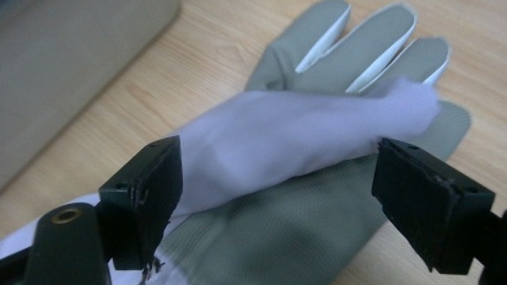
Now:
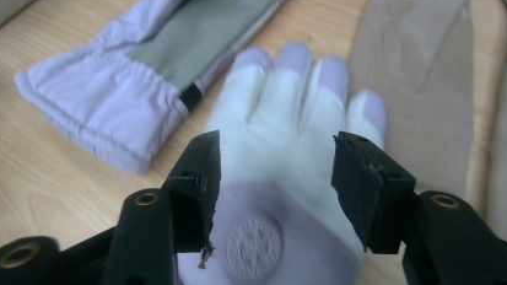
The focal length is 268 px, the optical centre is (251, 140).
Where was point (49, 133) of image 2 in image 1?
out of view
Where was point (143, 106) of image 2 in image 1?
out of view
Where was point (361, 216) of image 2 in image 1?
on the gripper
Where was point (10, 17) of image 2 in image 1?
out of view
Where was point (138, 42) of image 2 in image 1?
out of view
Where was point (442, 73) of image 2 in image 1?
out of view
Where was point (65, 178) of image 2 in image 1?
out of view
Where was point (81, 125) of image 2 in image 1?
out of view
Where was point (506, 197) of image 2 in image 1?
out of view
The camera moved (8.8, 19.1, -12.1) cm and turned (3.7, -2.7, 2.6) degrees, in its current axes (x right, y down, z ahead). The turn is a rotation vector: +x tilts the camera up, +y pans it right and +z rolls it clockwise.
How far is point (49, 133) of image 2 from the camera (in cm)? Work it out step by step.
Match in image 1: out of view, so can't triangulate
Depth ≈ 20.7 cm
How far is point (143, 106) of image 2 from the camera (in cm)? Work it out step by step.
Match in image 1: out of view, so can't triangulate
Depth ≈ 17.2 cm
